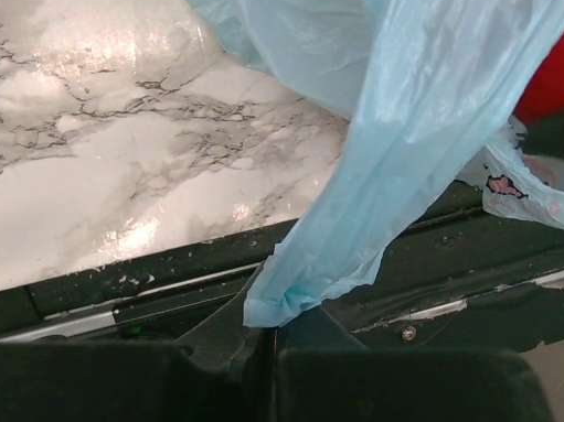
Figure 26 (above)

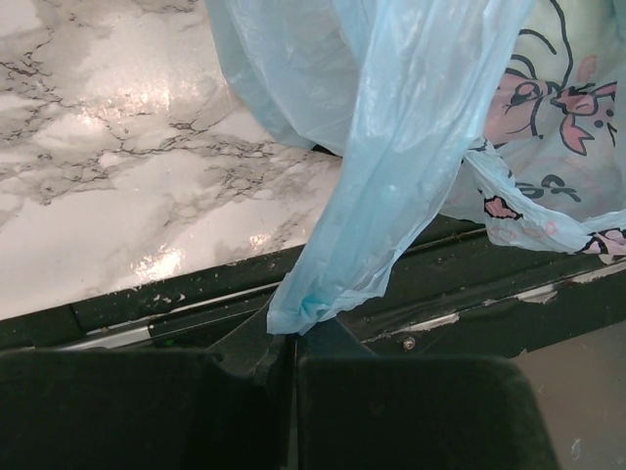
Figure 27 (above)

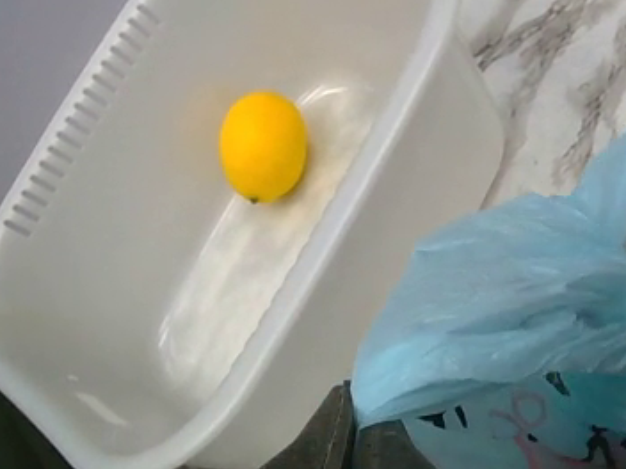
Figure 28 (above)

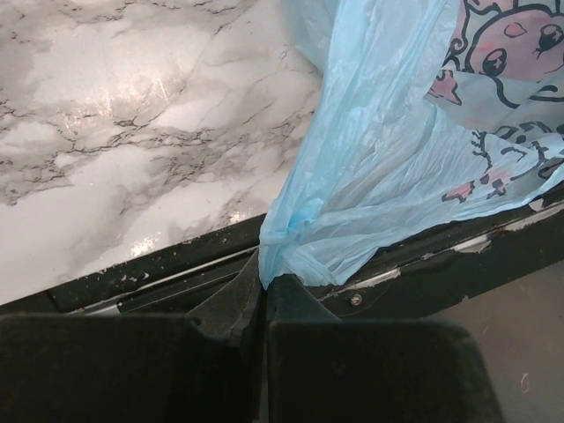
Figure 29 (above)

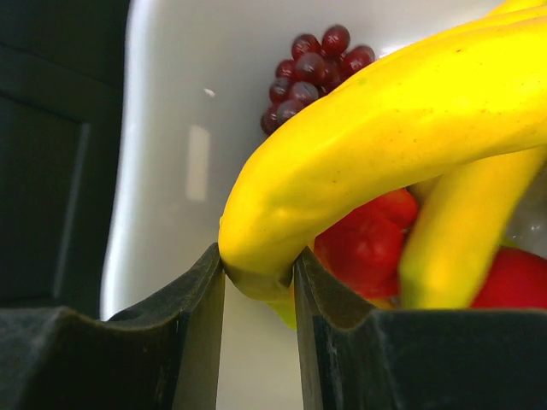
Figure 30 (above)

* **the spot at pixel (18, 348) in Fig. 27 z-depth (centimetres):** 27.7
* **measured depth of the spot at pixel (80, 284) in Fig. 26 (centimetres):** 28.7
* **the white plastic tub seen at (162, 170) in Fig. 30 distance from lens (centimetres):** 18.7
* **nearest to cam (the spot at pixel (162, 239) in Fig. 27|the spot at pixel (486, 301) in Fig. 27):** spot at pixel (162, 239) in Fig. 27
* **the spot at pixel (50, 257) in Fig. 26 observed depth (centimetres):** 27.4
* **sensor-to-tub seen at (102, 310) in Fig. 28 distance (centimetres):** 53.8
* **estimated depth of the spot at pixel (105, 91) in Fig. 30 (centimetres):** 18.0
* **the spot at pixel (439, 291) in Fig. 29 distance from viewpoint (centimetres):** 33.8
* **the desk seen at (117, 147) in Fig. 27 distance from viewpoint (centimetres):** 25.3
